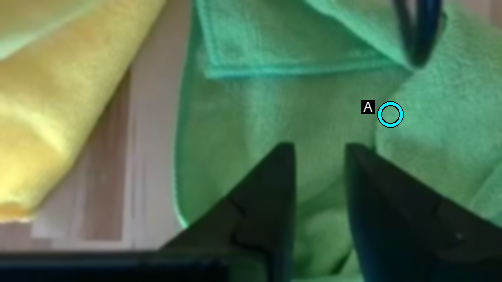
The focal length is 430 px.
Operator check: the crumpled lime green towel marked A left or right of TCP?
Right.
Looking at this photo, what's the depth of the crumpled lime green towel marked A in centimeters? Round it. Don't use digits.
Twenty centimetres.
